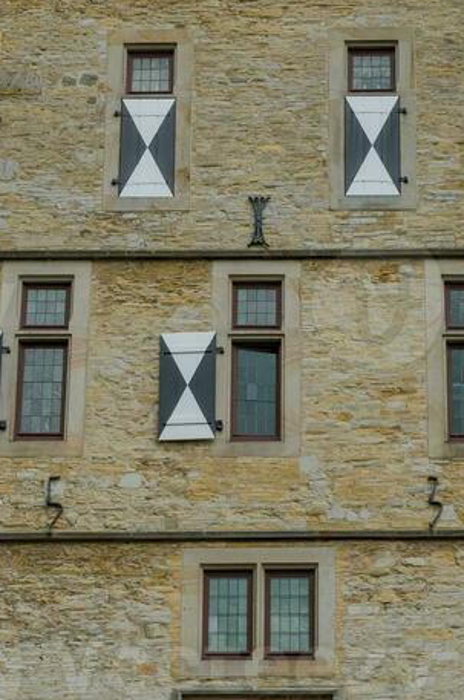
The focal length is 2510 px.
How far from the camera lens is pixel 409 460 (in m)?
21.7

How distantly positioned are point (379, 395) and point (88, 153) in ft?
11.7

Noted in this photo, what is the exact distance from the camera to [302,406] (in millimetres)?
21864

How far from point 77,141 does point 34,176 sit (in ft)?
1.72

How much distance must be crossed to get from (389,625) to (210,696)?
5.28ft

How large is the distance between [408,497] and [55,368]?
10.9 feet

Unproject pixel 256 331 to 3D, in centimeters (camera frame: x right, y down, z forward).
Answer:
(22, -16, 2216)

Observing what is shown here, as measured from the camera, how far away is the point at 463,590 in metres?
21.2

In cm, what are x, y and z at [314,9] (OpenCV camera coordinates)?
(77, -318, 2347)

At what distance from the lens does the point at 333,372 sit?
22.0 meters

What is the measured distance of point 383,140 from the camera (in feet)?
75.0

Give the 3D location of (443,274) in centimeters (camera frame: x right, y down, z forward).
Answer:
(188, -67, 2233)

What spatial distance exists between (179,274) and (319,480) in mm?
2309

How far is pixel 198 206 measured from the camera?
22.7 metres

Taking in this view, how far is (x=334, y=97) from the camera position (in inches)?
909

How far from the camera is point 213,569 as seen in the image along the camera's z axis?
2138 cm

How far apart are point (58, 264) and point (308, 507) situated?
3217 mm

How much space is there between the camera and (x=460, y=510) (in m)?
21.5
